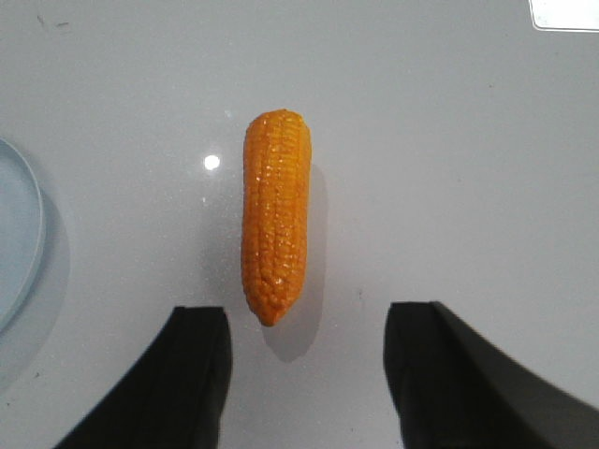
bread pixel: not found
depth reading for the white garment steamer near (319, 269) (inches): not visible
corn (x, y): (274, 215)
